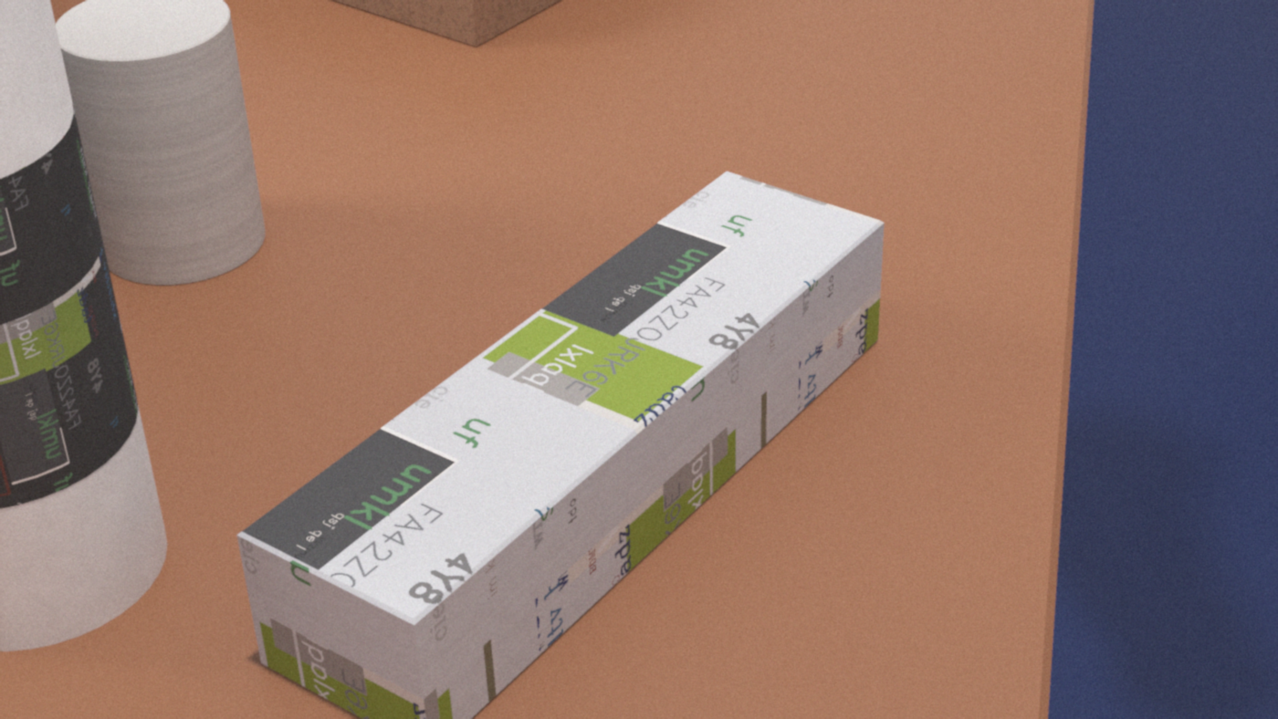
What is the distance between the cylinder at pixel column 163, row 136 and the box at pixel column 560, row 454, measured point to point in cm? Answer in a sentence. They're about 17.6 cm apart.
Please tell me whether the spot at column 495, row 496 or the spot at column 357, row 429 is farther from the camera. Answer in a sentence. The spot at column 357, row 429, it's more distant.
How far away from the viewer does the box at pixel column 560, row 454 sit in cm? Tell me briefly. Depth: 42.3 cm.
